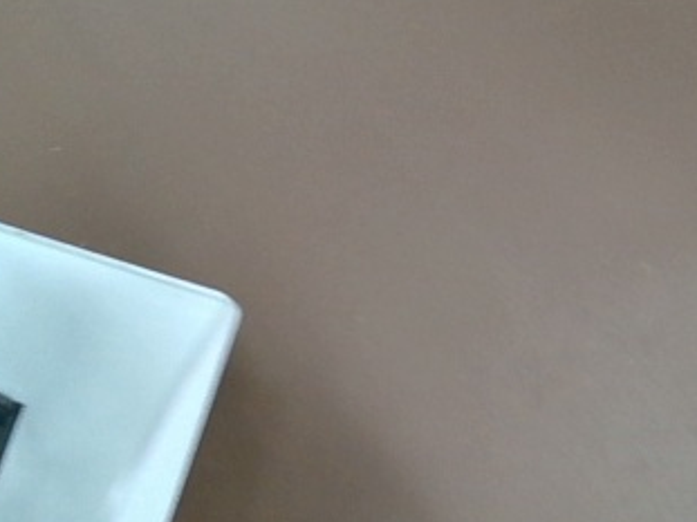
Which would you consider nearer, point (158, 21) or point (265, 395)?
point (265, 395)

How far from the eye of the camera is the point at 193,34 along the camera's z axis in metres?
0.540

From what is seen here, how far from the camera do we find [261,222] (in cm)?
51.7

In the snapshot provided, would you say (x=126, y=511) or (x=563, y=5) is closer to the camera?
(x=126, y=511)

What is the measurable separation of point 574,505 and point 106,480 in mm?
274

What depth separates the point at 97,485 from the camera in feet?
0.969

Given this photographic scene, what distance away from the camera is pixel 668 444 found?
0.463 metres

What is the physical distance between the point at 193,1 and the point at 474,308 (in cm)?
25.5

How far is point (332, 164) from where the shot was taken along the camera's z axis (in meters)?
0.515

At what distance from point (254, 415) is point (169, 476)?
211mm

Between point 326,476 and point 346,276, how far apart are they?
114 mm

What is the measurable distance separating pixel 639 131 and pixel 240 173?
0.768 ft

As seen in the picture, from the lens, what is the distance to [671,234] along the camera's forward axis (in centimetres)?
47.9

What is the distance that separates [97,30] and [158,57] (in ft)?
0.144

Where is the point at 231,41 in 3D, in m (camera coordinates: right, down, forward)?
(-0.070, -0.133, 0.536)

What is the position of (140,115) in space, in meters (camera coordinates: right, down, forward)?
(-0.126, -0.088, 0.538)

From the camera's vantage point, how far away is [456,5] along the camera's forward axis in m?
0.517

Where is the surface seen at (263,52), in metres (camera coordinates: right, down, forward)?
(-0.051, -0.126, 0.532)

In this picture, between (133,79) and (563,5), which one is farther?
(133,79)

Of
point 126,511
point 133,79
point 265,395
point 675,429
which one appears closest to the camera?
point 126,511

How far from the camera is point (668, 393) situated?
1.531 feet

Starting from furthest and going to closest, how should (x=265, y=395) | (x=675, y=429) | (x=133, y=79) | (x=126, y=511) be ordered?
(x=133, y=79), (x=265, y=395), (x=675, y=429), (x=126, y=511)

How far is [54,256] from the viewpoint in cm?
31.1
